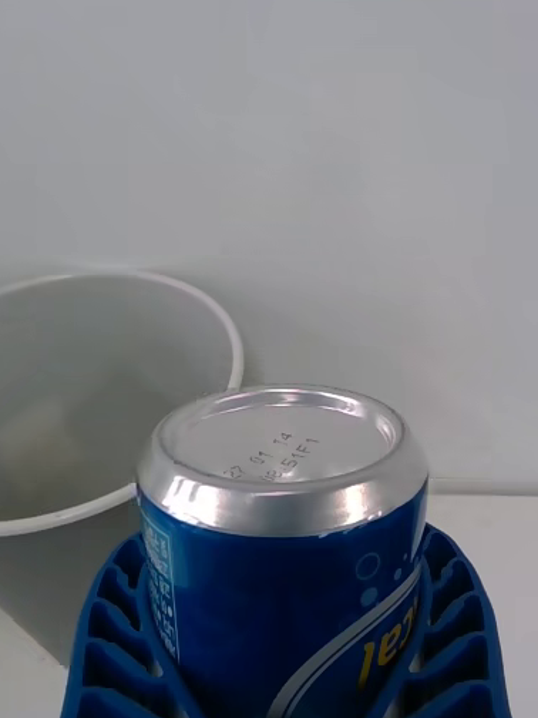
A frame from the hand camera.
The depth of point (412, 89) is 11.8 inches.
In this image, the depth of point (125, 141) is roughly 13.0 inches.
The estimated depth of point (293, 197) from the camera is 13.6 inches.
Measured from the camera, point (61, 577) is 10.9 inches away.
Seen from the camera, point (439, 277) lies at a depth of 14.7 inches.
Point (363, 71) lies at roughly 11.6 inches from the camera.
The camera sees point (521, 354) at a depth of 16.3 inches.
